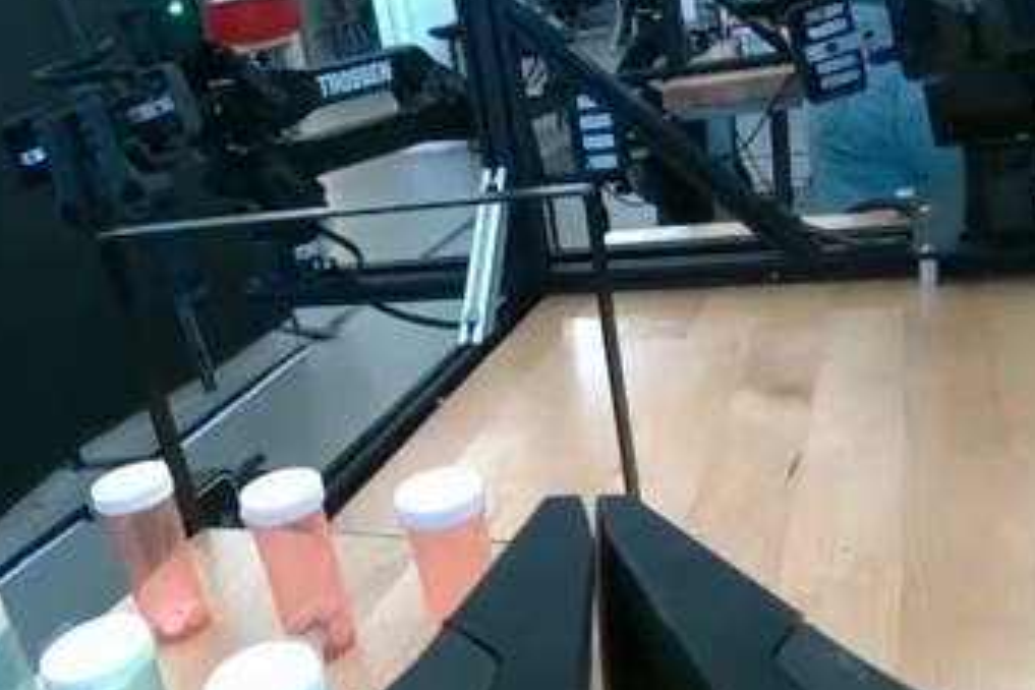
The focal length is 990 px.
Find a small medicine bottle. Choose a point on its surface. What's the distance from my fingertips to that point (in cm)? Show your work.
Where the fingertips would meet: pixel (615, 547), depth ~ 10.9 cm
Small medicine bottle: pixel (132, 496), depth ~ 35.1 cm
Forward = object depth - fingertip depth = 35.1 - 10.9 = 24.2 cm
Right of the fingertips ~ -14.8 cm
Down from the fingertips ~ 2.3 cm
Total distance = sqrt(forward**2 + right**2 + down**2) = sqrt(24.2**2 + (-14.8)**2 + 2.3**2) = 28.5 cm
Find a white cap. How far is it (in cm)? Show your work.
Pixel: (282, 499)
Edges: (242, 510), (320, 484)
Apparent size = sqrt((320 - 242)**2 + (510 - 484)**2) = 82 px
Actual size ~ 2.6 cm
Distance = focal length * actual size / apparent size = 990 * 2.6 / 82 = 31.4 cm
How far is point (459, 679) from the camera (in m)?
0.065
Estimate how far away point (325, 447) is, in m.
0.604
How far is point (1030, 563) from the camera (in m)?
0.382
